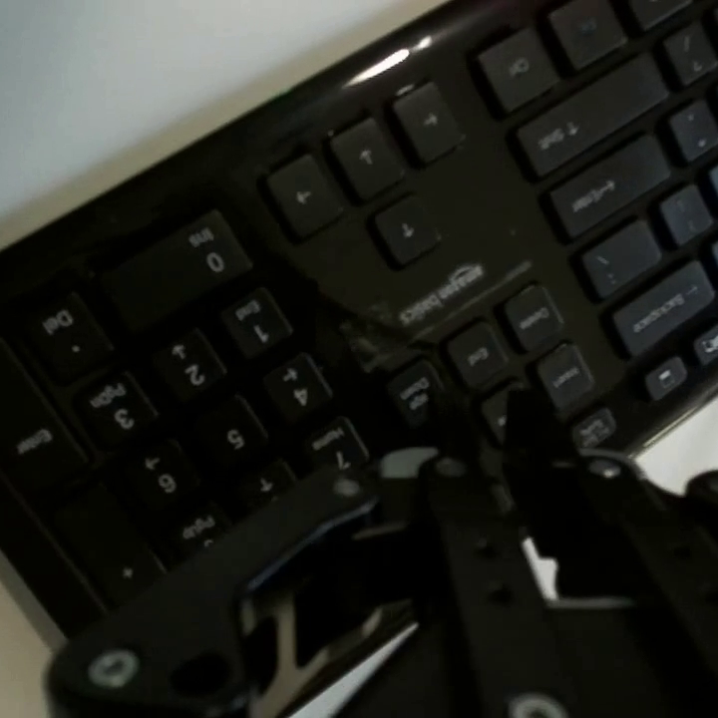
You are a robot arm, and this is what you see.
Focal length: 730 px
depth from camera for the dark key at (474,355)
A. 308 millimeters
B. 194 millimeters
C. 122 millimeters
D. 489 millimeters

B. 194 millimeters

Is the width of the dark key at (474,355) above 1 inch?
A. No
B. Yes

A. No

